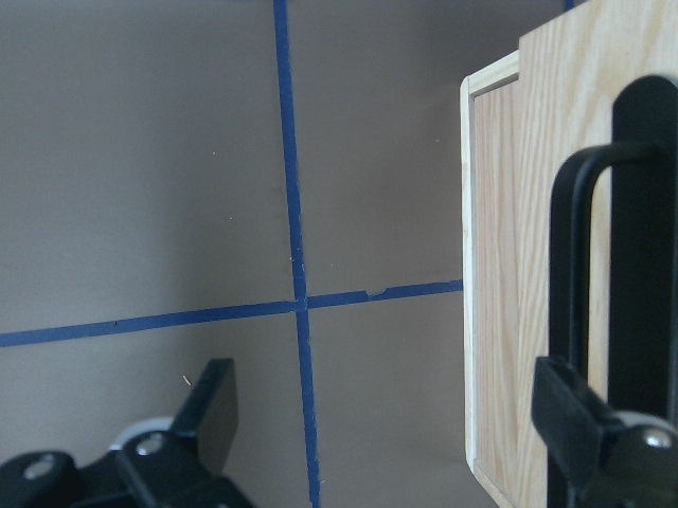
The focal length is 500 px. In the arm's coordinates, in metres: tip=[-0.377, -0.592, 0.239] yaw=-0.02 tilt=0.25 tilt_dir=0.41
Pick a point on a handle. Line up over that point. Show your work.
Handle: pixel (645, 233)
Going straight down, the gripper lands at: (301, 274)
Offset right in the picture: about 0.097 m
Offset up in the picture: about 0.042 m
Picture right, in the arm's axes = (cos(yaw), sin(yaw)) = (cos(-0.02), sin(-0.02)) = (1.000, -0.020)
Picture up, in the arm's axes = (-sin(yaw), cos(yaw)) = (0.020, 1.000)
Move = offset right * picture right + offset up * picture up = 0.097 * (1.000, -0.020) + 0.042 * (0.020, 1.000) = (0.098, 0.040) m
New position = tip + move = (-0.377, -0.592) + (0.098, 0.040) = (-0.279, -0.552) m
Distance to move = sqrt(0.098^2 + 0.040^2) = 0.106 m
Lined up before the move (within 0.02 m)? 0.106 >= 0.02, so no
